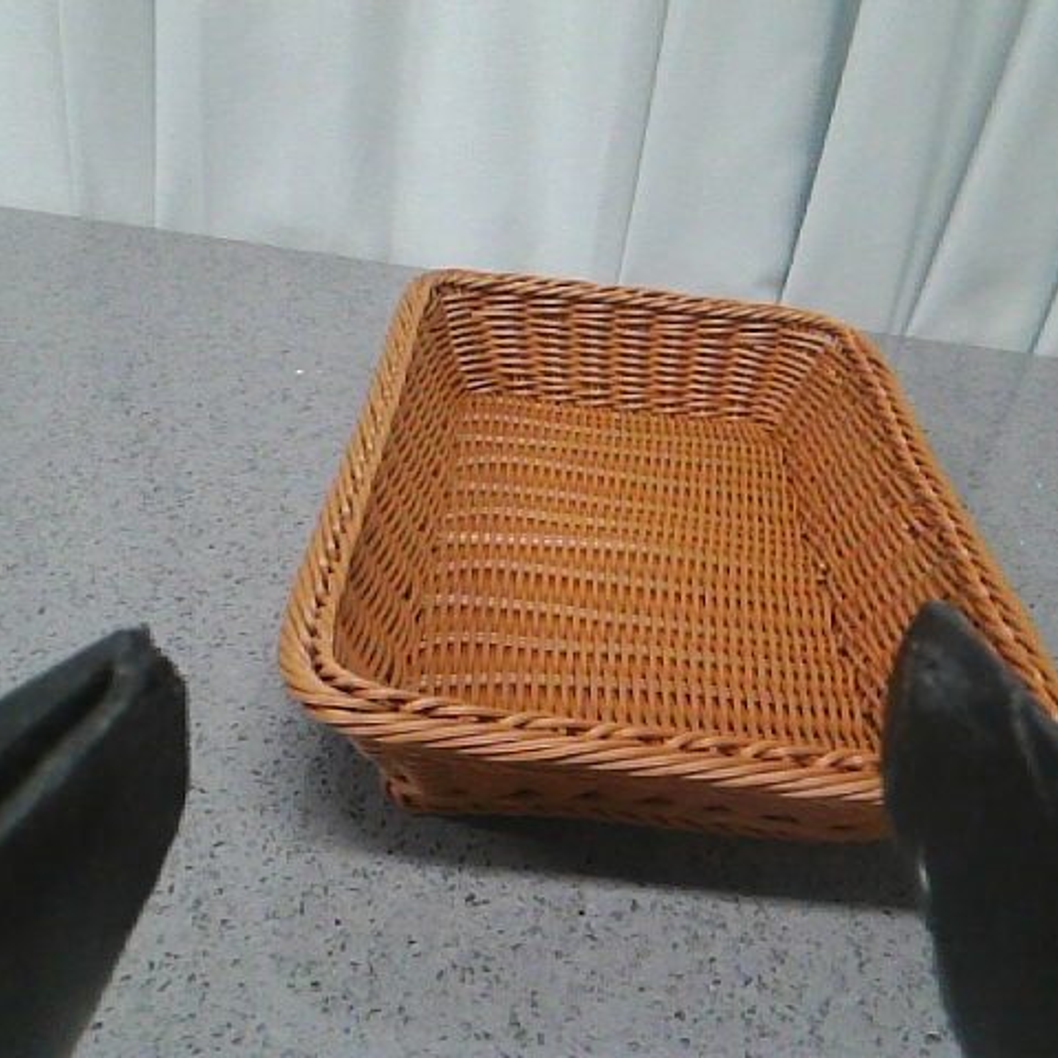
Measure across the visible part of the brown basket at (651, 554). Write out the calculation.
True size ≈ 24.6 cm
Edge pixels: (313, 531), (1005, 582)
Apparent size = √((1005 − 313)² + (582 − 531)²) = 694 px
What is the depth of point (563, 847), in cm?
34.5
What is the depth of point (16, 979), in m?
0.074
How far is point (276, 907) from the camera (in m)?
0.314
